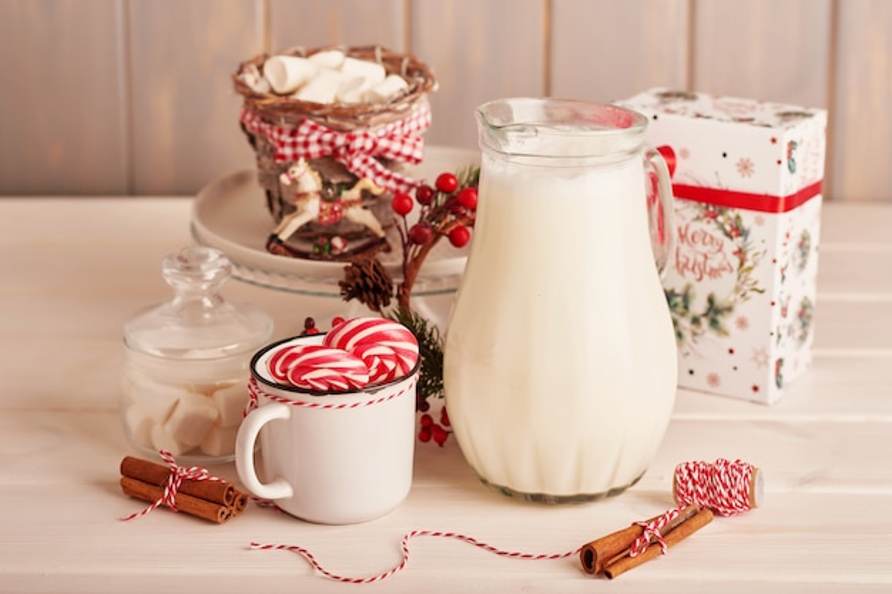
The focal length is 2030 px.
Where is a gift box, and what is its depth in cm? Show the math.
Pixel: (740, 237)
Edges: (728, 97), (751, 399)
Span in the image = sqrt((751 - 728)^2 + (399 - 97)^2) = 303 px
Real span ≈ 18.0 cm
Distance from the camera = focal length * real span / span in the image = 2030 * 18.0 / 303 = 120.6 cm
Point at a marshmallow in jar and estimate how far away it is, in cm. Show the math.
Pixel: (190, 363)
Edges: (178, 460), (210, 249)
Span in the image = sqrt((210 - 178)^2 + (460 - 249)^2) = 213 px
Real span ≈ 11.7 cm
Distance from the camera = focal length * real span / span in the image = 2030 * 11.7 / 213 = 111.5 cm
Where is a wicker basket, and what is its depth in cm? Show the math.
Pixel: (327, 116)
Edges: (254, 150), (428, 67)
Span in the image = sqrt((428 - 254)^2 + (150 - 67)^2) = 193 px
Real span ≈ 12.4 cm
Distance from the camera = focal length * real span / span in the image = 2030 * 12.4 / 193 = 130.4 cm
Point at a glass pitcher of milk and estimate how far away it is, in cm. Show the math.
Pixel: (563, 304)
Edges: (555, 500), (572, 101)
Span in the image = sqrt((572 - 555)^2 + (500 - 101)^2) = 399 px
Real span ≈ 20.5 cm
Distance from the camera = focal length * real span / span in the image = 2030 * 20.5 / 399 = 104.3 cm
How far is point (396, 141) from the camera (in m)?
1.31
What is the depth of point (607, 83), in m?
1.70
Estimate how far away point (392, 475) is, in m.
1.06
